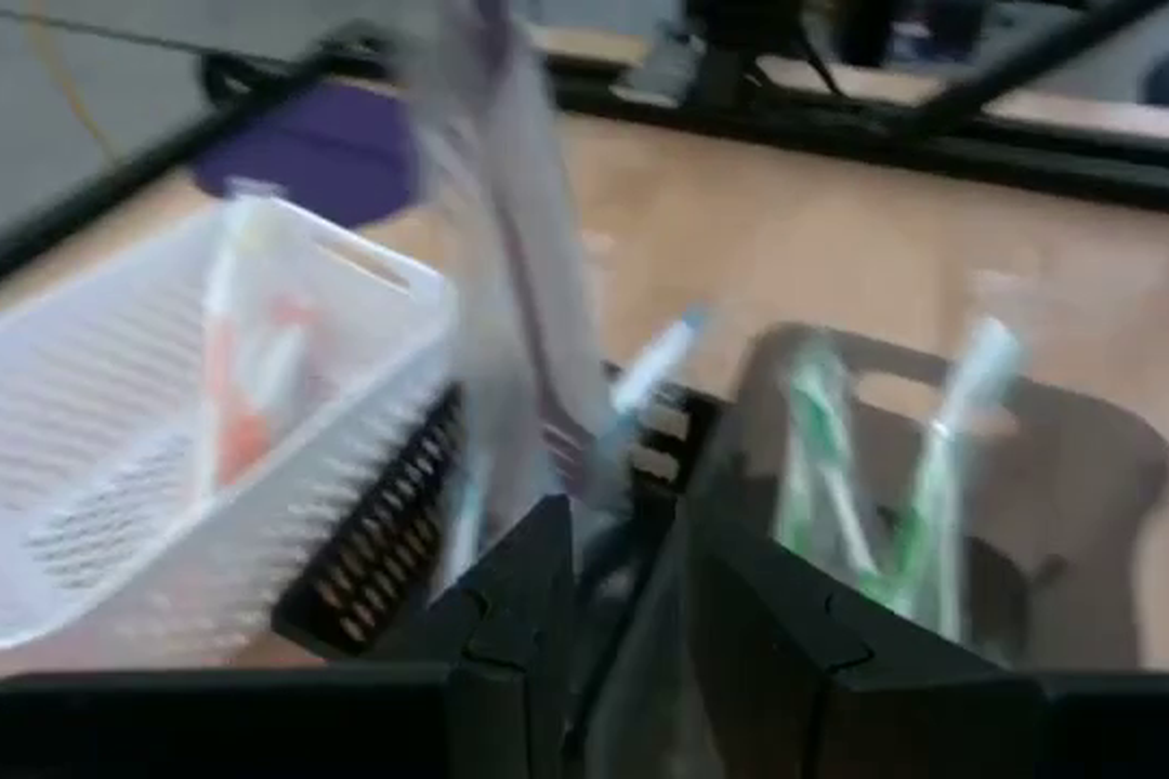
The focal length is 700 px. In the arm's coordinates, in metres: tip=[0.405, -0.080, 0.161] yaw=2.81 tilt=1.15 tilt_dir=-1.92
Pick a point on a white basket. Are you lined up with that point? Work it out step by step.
White basket: at (44, 542)
Where the gripper would land if it went straight down: below the picture
Error right in the picture ≈ -0.224 m
Error up in the picture ≈ 0.106 m
Picture right, in the arm's axes = (cos(yaw), sin(yaw)) = (cos(2.81), sin(2.81)) = (-0.946, 0.326)
Picture up, in the arm's axes = (-sin(yaw), cos(yaw)) = (-0.326, -0.946)
Move = error right × picture right + error up × picture up = -0.224 × (-0.946, 0.326) + 0.106 × (-0.326, -0.946) = (0.177, -0.173) m
Target = tip + move = (0.405, -0.080) + (0.177, -0.173) = (0.582, -0.253) m
Length of the move = √(0.177² + (-0.173)²) = 0.248 m
Lined up (within 0.02 m)? 0.248 ≥ 0.02, so no
